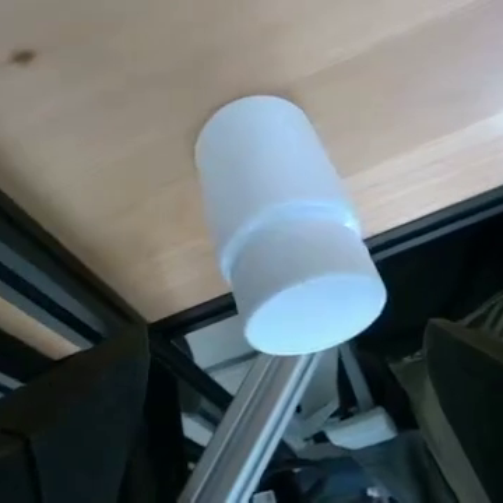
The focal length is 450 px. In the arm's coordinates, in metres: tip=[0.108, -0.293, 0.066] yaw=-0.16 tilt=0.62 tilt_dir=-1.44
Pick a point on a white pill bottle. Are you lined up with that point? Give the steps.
White pill bottle: at (280, 210)
Where the gripper would land if lowered vertically: (276, 311)
Error right in the picture ≈ 0.006 m
Error up in the picture ≈ 0.010 m
Picture right, in the arm's axes = (cos(yaw), sin(yaw)) = (cos(-0.16), sin(-0.16)) = (0.987, -0.159)
Picture up, in the arm's axes = (-sin(yaw), cos(yaw)) = (0.159, 0.987)
Move = error right · picture right + error up · picture up = 0.006 · (0.987, -0.159) + 0.010 · (0.159, 0.987) = (0.008, 0.009) m
Target = tip + move = (0.108, -0.293) + (0.008, 0.009) = (0.116, -0.284) m
Length of the move = √(0.008² + 0.009²) = 0.012 m
Lined up (within 0.02 m)? 0.012 < 0.02, so yes
